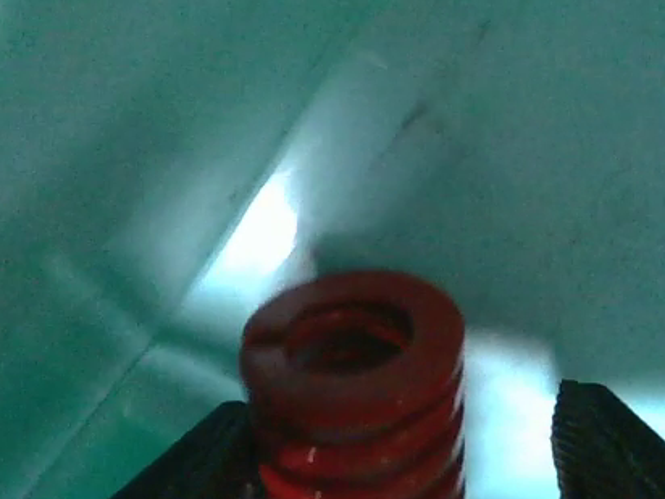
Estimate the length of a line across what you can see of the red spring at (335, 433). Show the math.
True size: about 2.6 cm
Endpoints: (258, 435), (460, 431)
Size in pixels = sqrt((460 - 258)^2 + (435 - 431)^2) = 202 px
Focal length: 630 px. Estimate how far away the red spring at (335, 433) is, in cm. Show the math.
Depth = focal length * true size / size in pixels = 630 * 2.6 / 202 = 8.1 cm
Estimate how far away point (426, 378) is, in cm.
7.6
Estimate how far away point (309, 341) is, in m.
0.09
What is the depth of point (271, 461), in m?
0.07
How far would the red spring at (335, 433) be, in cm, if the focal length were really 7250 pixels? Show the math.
Depth = focal length * true size / size in pixels = 7250 * 2.6 / 202 = 93.3 cm
